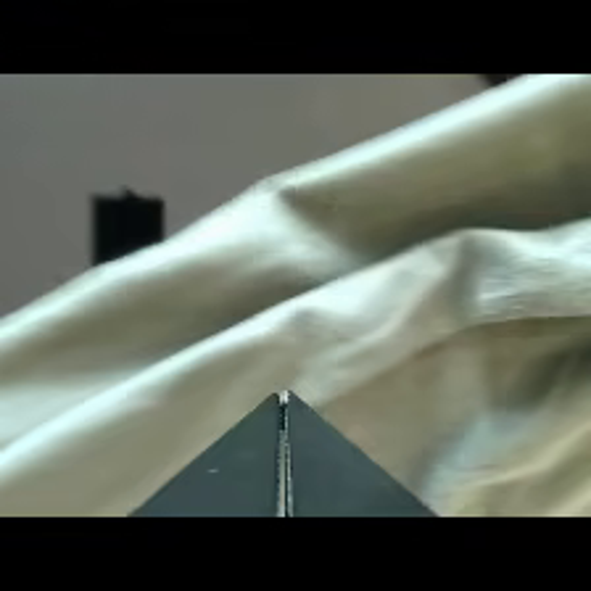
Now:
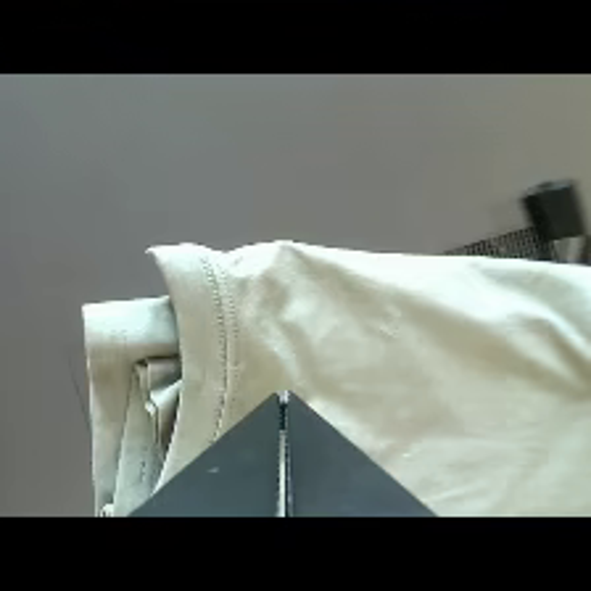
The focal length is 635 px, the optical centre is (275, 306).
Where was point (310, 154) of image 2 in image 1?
out of view
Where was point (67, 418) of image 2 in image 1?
out of view
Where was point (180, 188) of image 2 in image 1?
out of view
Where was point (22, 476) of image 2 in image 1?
out of view
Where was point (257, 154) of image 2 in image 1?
out of view
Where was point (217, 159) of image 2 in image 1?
out of view
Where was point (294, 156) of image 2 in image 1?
out of view
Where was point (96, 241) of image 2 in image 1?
out of view
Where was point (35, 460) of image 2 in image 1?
out of view
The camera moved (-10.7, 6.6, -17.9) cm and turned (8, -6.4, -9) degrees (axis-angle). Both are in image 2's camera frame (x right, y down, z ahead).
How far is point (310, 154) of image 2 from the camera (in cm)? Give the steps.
Same point in image 1: out of view, so can't triangulate
Depth by eye ≈ 38.3 cm
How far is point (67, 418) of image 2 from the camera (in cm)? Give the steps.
Same point in image 1: out of view, so can't triangulate
Depth by eye ≈ 37.0 cm
